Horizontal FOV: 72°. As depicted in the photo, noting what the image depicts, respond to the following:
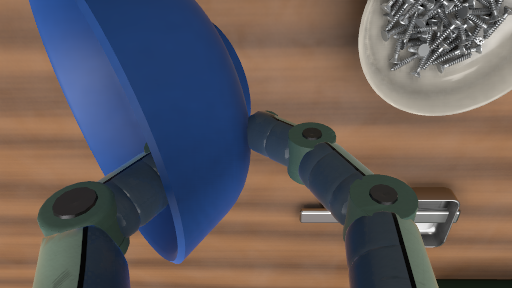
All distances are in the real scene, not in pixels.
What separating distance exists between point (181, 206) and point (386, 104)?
222 mm

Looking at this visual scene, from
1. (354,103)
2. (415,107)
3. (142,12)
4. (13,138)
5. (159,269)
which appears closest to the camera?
(142,12)

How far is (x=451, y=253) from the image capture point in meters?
0.354

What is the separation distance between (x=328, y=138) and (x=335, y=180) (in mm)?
13

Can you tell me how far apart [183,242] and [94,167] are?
10.02 inches

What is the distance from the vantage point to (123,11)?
66 millimetres

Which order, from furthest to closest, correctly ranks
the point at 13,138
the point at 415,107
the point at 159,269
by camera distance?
the point at 159,269 → the point at 13,138 → the point at 415,107

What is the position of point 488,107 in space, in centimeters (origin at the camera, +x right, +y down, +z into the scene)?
(16.9, -2.7, 25.9)

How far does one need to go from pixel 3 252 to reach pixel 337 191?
16.94 inches

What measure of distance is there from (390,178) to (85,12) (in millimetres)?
62

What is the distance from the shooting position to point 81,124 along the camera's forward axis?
136 mm

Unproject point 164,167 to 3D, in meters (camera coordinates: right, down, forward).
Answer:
(-0.017, 0.004, 0.066)

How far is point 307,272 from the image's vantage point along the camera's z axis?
0.379 metres

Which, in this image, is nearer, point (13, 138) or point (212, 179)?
point (212, 179)

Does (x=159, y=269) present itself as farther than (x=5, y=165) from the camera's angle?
Yes

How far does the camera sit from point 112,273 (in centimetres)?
5.3

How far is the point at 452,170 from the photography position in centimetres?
29.3

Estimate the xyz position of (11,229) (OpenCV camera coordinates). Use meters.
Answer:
(-0.243, 0.085, 0.353)

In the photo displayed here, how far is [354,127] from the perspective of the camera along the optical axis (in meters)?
0.272

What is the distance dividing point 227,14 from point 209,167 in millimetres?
174

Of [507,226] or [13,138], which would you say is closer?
[13,138]

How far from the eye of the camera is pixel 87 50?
0.413 ft

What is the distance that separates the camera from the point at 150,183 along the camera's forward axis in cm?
6.9
